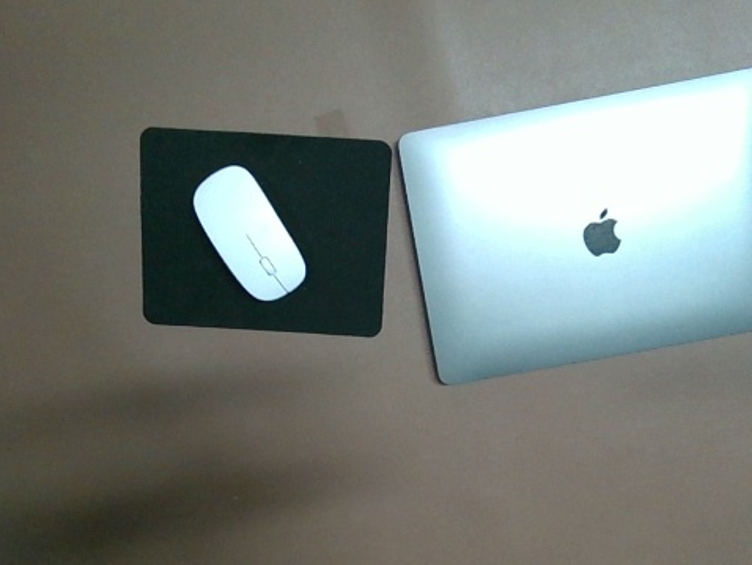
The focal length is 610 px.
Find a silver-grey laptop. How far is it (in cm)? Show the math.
Location: (609, 225)
Edges: (583, 101), (628, 351)
Apparent span = sqrt((628 - 583)^2 + (351 - 101)^2) = 254 px
Real span: about 21.0 cm
Distance = focal length * real span / apparent span = 610 * 21.0 / 254 = 50.4 cm
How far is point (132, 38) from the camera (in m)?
0.479
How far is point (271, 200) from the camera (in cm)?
50.4
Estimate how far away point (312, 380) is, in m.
0.536
